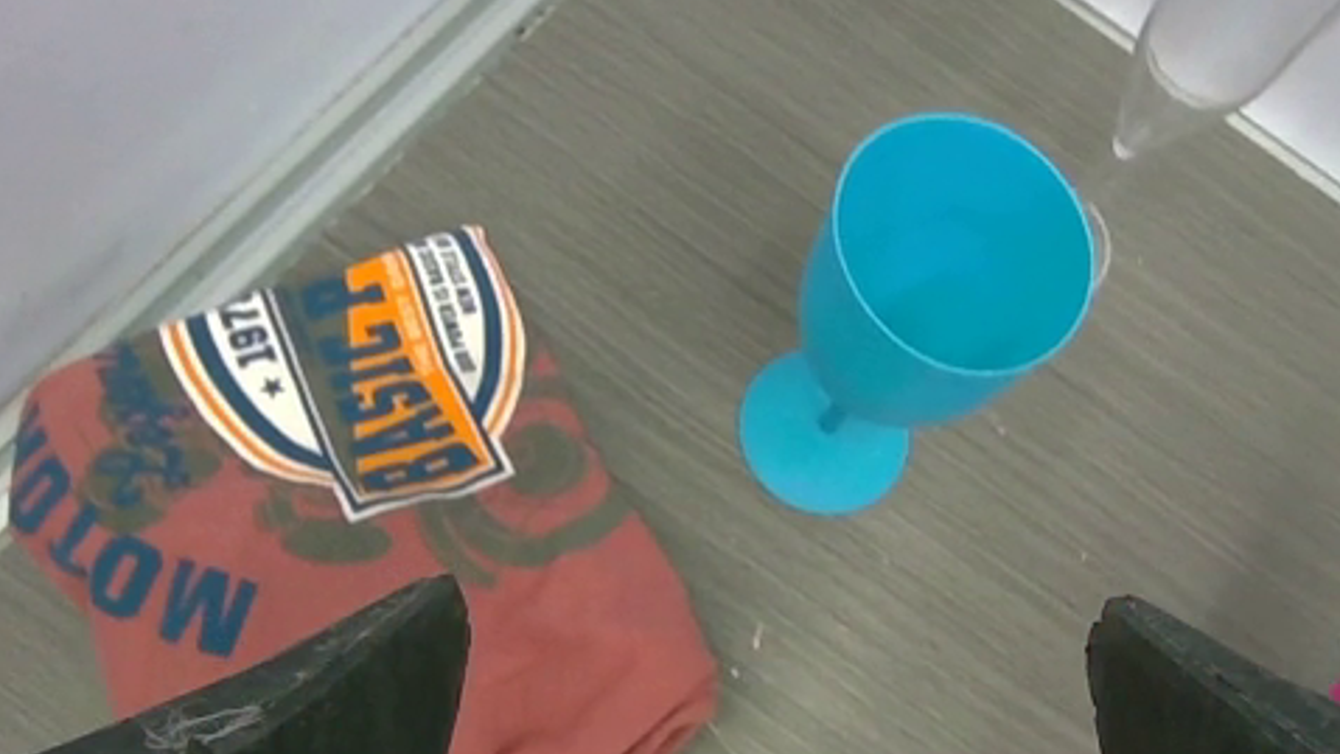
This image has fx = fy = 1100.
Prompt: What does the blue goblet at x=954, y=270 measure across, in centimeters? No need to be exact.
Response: Around 7 cm.

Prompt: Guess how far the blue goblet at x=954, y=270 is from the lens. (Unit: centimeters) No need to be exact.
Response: Around 39 cm.

